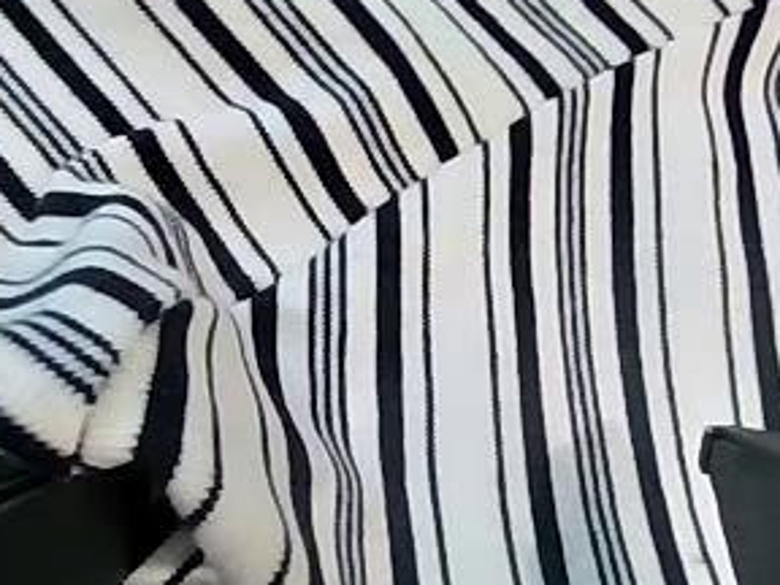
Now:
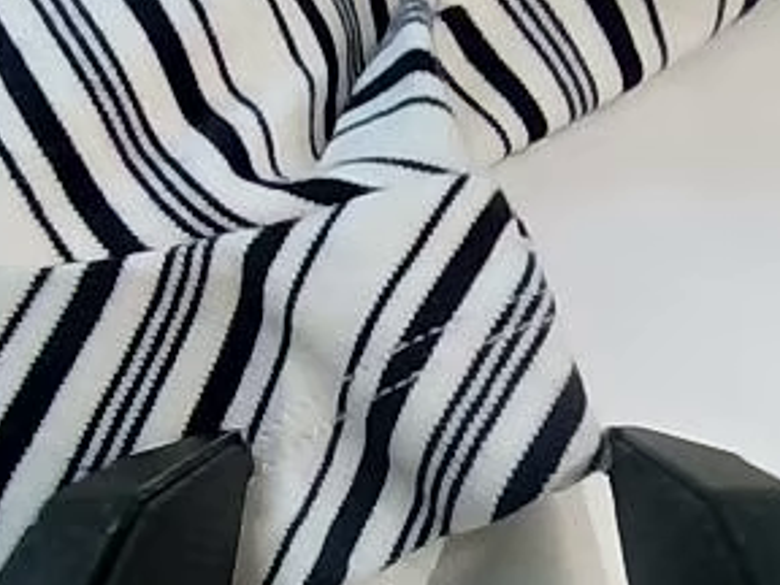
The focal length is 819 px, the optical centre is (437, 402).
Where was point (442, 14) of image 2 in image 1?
moved
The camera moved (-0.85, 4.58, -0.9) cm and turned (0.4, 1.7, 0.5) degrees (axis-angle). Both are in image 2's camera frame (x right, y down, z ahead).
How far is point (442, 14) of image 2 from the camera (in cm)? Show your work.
Same point in image 1: it moved, so can't triangulate
Estimated depth ≈ 13.4 cm
